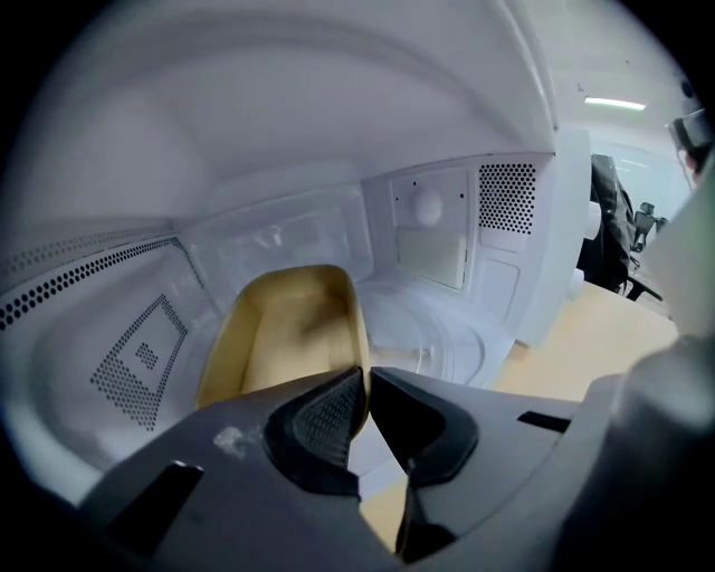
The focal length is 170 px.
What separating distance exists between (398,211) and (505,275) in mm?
148

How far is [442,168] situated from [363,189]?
14.3 centimetres

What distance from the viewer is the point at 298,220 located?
23.2cm

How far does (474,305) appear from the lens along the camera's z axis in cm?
16.5

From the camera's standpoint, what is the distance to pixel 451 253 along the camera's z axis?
16.7 cm

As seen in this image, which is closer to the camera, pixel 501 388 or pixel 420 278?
pixel 501 388

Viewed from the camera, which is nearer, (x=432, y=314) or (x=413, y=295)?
(x=432, y=314)

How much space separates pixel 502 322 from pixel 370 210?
0.778 feet

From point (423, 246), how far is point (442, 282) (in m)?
0.050

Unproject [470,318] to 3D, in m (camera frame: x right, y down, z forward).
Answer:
(0.129, 0.039, 0.172)

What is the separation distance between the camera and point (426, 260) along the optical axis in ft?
0.666

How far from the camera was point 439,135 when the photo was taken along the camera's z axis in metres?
0.107

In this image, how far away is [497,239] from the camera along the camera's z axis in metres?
0.121

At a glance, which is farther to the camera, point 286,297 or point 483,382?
point 286,297

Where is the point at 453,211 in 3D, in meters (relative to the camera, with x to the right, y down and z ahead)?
(0.093, -0.073, 0.147)

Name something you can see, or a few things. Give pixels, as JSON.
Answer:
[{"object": "container", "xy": [284, 334]}]

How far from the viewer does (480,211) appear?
0.407 feet

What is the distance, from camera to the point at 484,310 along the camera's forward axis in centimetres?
15.6
